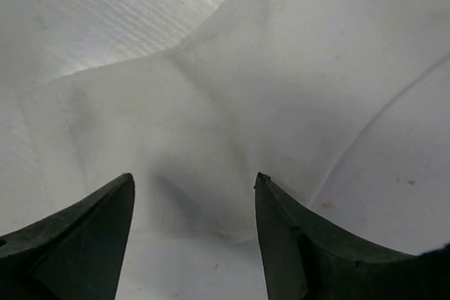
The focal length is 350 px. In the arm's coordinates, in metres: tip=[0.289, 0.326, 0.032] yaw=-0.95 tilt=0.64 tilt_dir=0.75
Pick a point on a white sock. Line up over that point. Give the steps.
White sock: at (207, 99)
Spot straight below the gripper: (199, 167)
Gap right in the image ≈ 0.004 m
Gap up in the image ≈ 0.034 m
Image right, in the arm's axes = (cos(yaw), sin(yaw)) = (cos(-0.95), sin(-0.95)) = (0.582, -0.813)
Image up, in the arm's axes = (-sin(yaw), cos(yaw)) = (0.813, 0.582)
Move = gap right · image right + gap up · image up = 0.004 · (0.582, -0.813) + 0.034 · (0.813, 0.582) = (0.030, 0.017) m
Goal = tip + move = (0.289, 0.326) + (0.030, 0.017) = (0.319, 0.343) m
Length of the move = √(0.030² + 0.017²) = 0.034 m
Lined up to begin with (within 0.02 m)? 0.034 ≥ 0.02, so no
